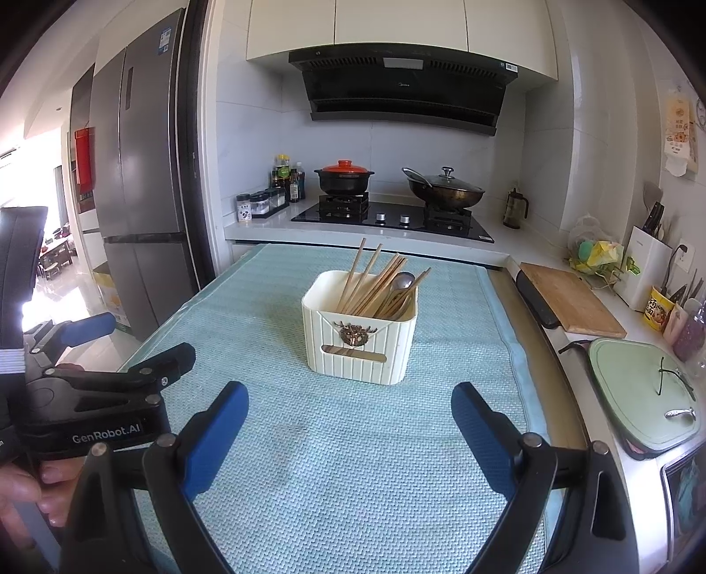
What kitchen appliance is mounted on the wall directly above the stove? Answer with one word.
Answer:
Hood
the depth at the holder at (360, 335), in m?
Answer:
0.362 meters
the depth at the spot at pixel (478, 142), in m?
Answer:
1.042 meters
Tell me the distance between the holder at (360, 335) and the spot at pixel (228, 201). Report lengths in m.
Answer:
0.867 meters
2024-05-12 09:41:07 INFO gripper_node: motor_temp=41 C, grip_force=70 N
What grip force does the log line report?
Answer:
The log line reports a grip force of 70 N.
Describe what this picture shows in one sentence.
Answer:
A kitchen with a cream-colored basket of chopsticks and utensils on a blue-covered table, with gripper jaws in the foreground and a stove with two pans at the back.
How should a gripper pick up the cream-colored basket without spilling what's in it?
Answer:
Grip it firmly by its sides and lift it slowly while keeping it upright.
